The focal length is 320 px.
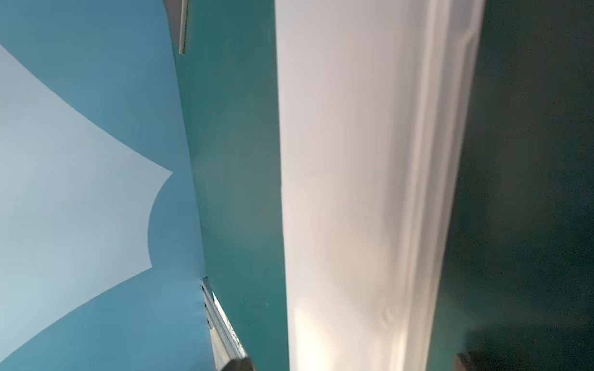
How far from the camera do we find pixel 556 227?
5.9 cm

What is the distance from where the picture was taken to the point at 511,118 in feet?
0.21

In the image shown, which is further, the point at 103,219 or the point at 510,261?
the point at 103,219

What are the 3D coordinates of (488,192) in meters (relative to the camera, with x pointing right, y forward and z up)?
(0.047, 0.072, -0.001)

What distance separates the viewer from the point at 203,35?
10.62 inches

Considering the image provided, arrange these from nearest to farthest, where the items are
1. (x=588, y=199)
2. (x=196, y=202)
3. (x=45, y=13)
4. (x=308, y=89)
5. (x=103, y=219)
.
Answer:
(x=588, y=199), (x=308, y=89), (x=45, y=13), (x=103, y=219), (x=196, y=202)

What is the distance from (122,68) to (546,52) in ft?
1.38

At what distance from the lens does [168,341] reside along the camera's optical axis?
0.51 m

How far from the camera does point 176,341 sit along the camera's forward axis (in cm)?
51.5

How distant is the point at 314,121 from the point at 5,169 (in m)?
0.40

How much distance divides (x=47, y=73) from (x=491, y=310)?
438 mm

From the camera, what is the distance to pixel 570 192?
0.06m

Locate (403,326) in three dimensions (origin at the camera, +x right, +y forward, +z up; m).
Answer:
(0.030, 0.086, -0.037)

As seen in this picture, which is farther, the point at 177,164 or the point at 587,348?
the point at 177,164

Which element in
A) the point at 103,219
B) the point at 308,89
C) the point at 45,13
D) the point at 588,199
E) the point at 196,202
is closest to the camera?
the point at 588,199

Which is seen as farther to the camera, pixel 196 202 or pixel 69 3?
pixel 196 202

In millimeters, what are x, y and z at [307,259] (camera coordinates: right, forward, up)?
(6, 133, -28)

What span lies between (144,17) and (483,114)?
0.41m

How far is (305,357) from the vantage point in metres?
0.15

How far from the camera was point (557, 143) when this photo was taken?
57mm

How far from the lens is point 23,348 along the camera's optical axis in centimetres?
43.2

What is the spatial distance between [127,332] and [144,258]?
104 mm

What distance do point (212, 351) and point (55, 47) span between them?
1.398ft
